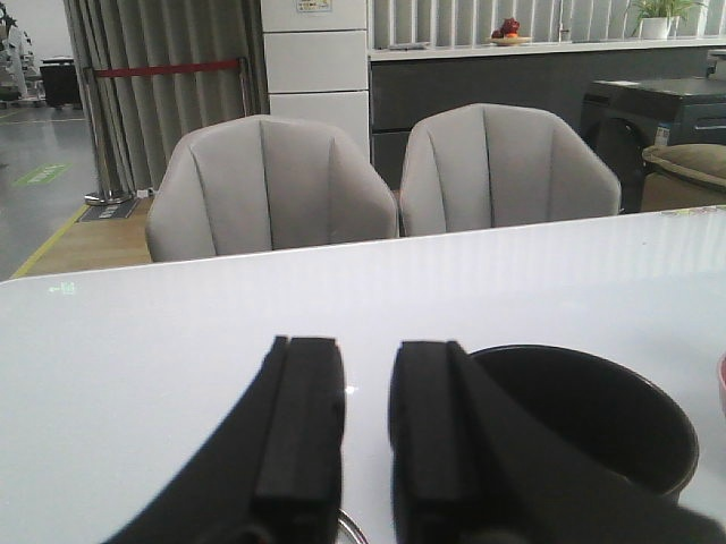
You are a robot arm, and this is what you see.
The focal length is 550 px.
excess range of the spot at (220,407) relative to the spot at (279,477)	46.9 centimeters.
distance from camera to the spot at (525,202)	127.3 centimeters.
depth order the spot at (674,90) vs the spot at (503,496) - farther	The spot at (674,90).
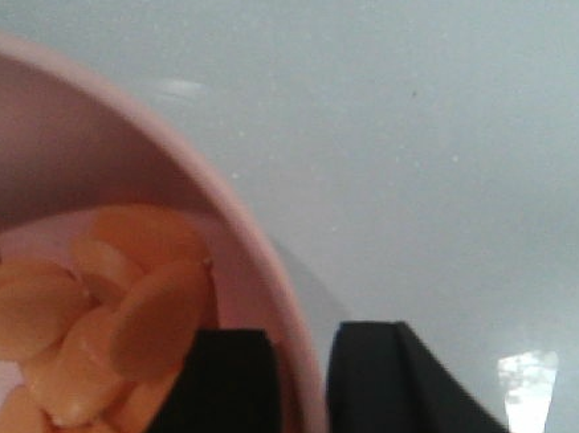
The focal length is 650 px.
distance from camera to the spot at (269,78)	15.1 centimeters.
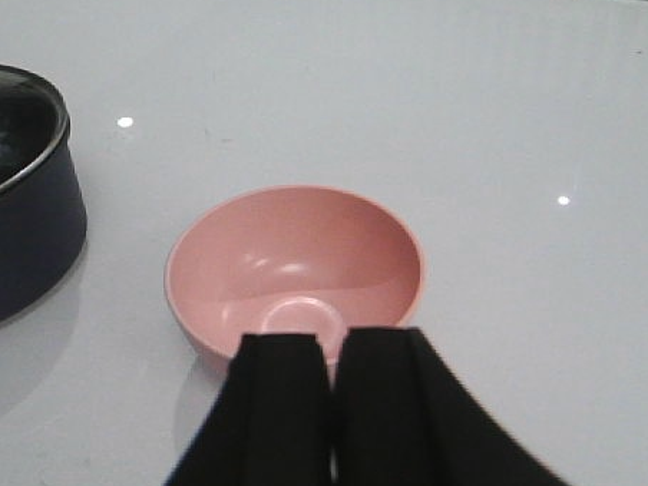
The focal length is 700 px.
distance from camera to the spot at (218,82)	63.2 centimeters.
